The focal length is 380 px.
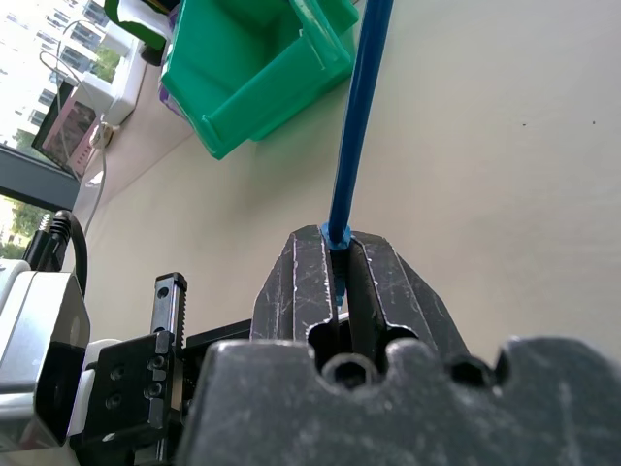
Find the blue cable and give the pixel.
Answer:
(356, 136)

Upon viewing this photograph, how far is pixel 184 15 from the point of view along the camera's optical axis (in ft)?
0.92

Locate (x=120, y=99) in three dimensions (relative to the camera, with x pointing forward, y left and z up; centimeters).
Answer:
(60.6, 29.6, 21.4)

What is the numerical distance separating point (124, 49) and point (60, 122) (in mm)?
485

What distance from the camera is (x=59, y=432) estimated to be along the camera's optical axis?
102 millimetres

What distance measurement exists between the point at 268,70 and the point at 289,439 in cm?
22.9

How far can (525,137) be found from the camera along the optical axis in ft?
0.49

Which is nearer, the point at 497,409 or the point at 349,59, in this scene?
the point at 497,409

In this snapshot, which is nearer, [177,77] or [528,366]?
[528,366]

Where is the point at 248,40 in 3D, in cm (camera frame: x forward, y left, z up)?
(32.1, 4.8, 16.3)

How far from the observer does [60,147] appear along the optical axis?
1.04 meters

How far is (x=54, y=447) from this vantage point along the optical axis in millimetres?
103

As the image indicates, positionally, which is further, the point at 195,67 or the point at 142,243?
the point at 142,243

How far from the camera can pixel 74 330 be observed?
4.22 inches

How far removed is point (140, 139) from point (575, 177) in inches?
21.40

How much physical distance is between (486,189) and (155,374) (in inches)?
5.68

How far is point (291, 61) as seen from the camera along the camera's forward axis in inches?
8.81

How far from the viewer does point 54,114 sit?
38.07 inches
